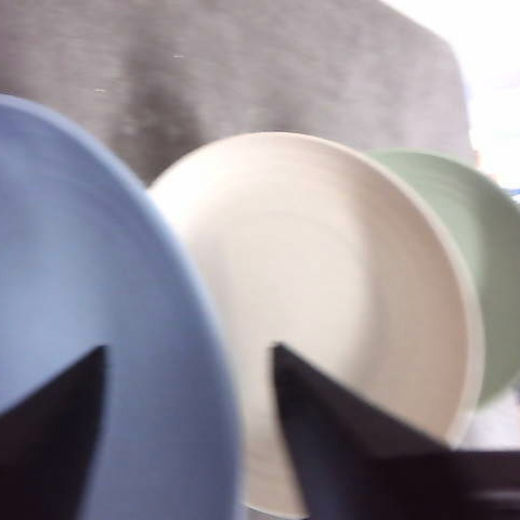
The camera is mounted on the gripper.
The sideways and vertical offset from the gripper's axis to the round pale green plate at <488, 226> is 19.8 cm right and 2.3 cm down.
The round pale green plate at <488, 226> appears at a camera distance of 33.0 cm.
